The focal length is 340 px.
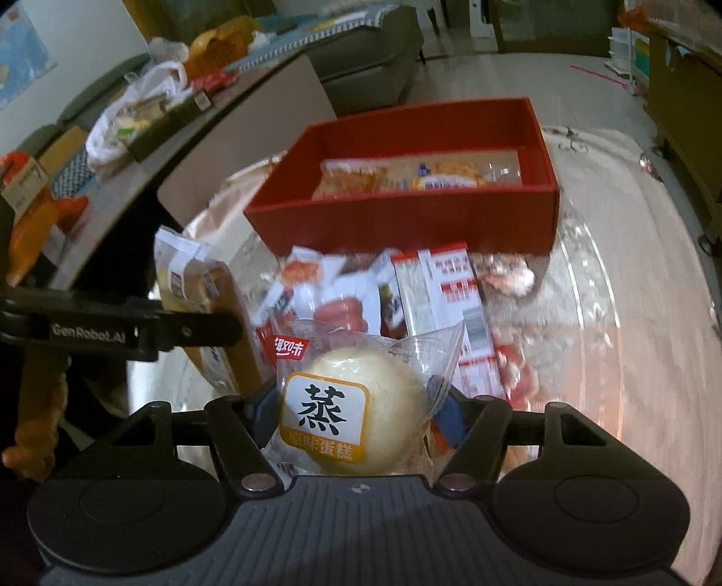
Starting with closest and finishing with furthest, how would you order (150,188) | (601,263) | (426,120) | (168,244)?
(168,244)
(601,263)
(426,120)
(150,188)

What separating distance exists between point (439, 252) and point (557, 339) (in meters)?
0.113

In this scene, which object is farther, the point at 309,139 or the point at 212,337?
the point at 309,139

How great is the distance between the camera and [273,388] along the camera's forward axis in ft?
0.383

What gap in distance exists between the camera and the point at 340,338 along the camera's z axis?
129 mm

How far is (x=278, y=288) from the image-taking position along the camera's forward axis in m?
0.305

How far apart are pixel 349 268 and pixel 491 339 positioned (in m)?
0.147

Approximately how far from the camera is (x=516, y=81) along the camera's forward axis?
41.01 inches

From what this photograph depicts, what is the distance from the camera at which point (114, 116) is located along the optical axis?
57.3cm

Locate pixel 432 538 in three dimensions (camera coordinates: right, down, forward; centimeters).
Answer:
(1.1, 3.6, 4.2)

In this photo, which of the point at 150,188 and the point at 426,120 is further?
the point at 150,188

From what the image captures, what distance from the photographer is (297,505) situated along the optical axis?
50 millimetres

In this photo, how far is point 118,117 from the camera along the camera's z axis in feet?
1.796

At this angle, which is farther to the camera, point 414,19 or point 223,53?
point 414,19

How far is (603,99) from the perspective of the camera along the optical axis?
31.74 inches

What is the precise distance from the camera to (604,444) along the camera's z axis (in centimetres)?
6.1

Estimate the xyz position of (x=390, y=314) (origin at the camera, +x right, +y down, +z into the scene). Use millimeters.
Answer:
(22, 7, 247)

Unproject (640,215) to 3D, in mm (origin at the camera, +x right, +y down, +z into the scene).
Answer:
(273, -87, 235)

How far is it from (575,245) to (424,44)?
2266 mm

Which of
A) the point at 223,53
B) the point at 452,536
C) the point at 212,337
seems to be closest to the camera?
the point at 452,536

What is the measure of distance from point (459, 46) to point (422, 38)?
1.634 feet

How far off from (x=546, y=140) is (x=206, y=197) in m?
0.507

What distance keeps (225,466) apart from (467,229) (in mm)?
245
